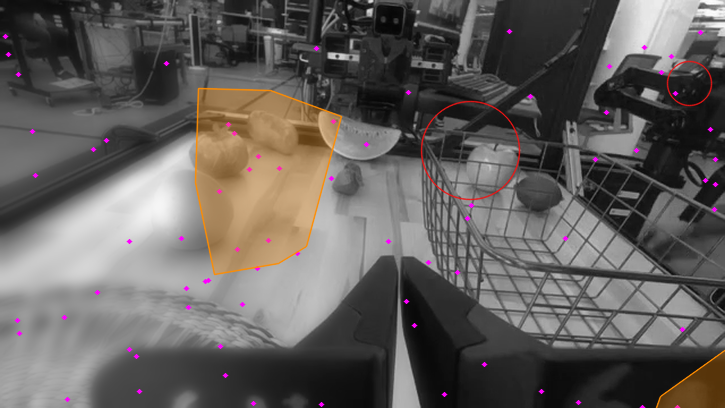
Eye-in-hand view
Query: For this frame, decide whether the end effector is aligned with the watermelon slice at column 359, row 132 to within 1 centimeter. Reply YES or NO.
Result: NO
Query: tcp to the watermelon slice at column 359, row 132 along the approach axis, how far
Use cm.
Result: Around 40.6 centimeters to go.
